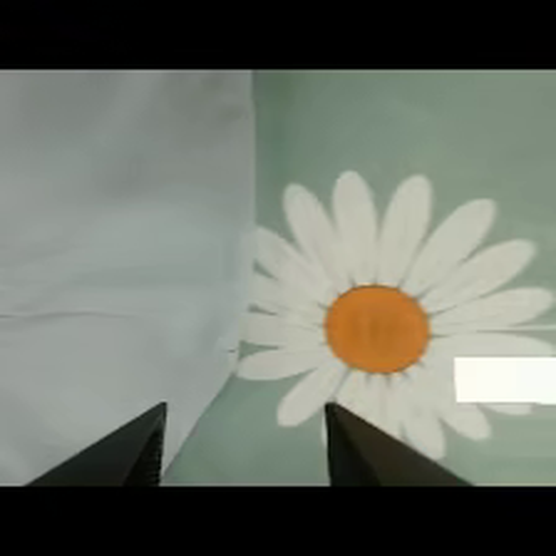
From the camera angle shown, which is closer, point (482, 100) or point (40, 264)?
point (482, 100)

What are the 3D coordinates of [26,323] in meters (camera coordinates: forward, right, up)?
(0.246, -0.093, -0.006)

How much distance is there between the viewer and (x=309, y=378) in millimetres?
228

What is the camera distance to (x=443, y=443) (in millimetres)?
224

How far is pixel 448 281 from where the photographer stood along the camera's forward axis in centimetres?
19.7

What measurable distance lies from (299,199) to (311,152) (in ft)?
0.05

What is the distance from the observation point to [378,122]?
0.602 ft

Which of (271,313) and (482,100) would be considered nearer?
(482,100)

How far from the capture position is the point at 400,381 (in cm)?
21.8

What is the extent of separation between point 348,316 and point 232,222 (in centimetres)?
5.5

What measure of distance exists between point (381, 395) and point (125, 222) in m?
0.12

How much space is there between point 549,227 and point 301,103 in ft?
0.29

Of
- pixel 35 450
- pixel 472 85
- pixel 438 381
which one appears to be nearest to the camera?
pixel 472 85

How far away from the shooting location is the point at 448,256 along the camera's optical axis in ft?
0.64

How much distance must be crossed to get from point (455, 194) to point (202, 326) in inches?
4.16

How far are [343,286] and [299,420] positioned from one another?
0.212 feet

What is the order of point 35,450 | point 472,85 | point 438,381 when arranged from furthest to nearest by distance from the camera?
point 35,450, point 438,381, point 472,85

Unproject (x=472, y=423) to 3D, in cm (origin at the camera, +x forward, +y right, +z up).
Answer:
(21.7, 8.8, -4.3)

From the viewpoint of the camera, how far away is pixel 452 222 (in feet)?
0.62

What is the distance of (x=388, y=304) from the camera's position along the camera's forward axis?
20.6 centimetres

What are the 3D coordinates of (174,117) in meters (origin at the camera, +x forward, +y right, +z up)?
(0.196, -0.023, 0.066)

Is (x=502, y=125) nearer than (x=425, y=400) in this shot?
Yes

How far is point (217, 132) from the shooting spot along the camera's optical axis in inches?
7.67
